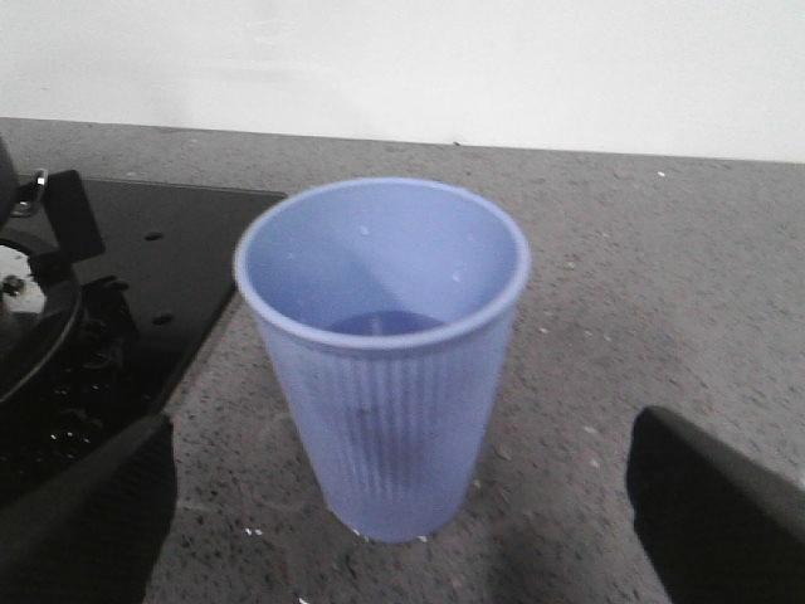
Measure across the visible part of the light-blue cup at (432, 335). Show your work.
True size ~ 7.1 cm
Edges: (286, 395), (516, 301)
Size in pixels = sqrt((516 - 286)**2 + (395 - 301)**2) = 248 px
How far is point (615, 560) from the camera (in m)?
0.212
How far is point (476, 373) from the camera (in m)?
0.166
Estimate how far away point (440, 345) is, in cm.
14.8
